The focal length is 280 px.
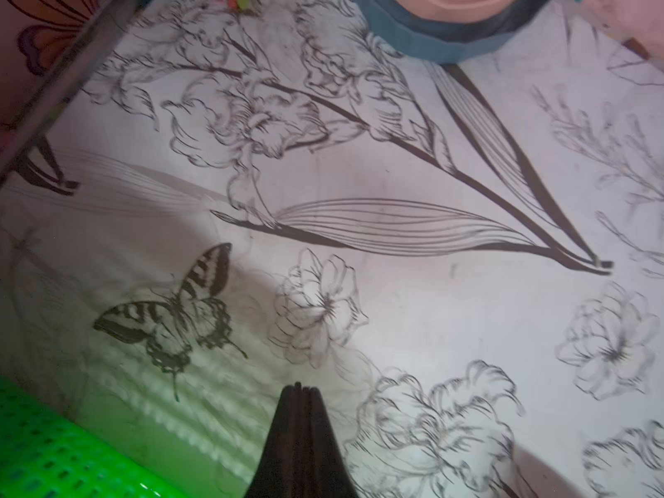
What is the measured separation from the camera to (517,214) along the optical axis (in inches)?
7.53

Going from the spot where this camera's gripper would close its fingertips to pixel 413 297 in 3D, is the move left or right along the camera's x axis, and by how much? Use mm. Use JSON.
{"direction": "right", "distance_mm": 59}

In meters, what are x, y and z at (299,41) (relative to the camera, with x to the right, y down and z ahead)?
(-0.023, -0.130, 0.184)

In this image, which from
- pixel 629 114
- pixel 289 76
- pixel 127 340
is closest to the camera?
pixel 127 340

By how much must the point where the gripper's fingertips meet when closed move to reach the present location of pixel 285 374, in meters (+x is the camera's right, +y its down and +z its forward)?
(-0.018, 0.021, 0.069)

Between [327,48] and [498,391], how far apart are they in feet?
0.750

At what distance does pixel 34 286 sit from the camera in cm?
15.0

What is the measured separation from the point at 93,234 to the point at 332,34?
0.196m

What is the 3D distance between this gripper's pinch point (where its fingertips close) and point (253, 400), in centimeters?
8.2

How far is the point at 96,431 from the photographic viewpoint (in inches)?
5.85

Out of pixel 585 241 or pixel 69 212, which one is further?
pixel 585 241

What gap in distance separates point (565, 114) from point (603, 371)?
153 millimetres

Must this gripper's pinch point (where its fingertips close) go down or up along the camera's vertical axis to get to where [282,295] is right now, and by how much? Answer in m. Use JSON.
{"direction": "up", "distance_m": 0.023}

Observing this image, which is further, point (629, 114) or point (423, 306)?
point (629, 114)

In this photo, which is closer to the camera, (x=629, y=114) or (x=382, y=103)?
(x=382, y=103)

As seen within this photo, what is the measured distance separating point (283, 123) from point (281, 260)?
0.272ft

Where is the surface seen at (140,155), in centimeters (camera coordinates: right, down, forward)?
(-12.2, -5.6, 16.5)

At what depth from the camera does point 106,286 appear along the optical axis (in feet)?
0.511

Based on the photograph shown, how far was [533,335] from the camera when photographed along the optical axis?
0.185m

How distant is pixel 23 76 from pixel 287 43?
0.178m

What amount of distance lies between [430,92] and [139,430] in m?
0.266

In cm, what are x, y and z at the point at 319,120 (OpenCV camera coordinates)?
(-0.9, -7.8, 18.1)

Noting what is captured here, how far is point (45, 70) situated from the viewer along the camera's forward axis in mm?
166

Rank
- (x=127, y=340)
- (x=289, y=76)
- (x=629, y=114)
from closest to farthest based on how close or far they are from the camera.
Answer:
(x=127, y=340)
(x=289, y=76)
(x=629, y=114)

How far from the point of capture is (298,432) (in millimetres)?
73

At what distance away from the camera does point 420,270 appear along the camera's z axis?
0.591 feet

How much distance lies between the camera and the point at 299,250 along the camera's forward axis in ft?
0.563
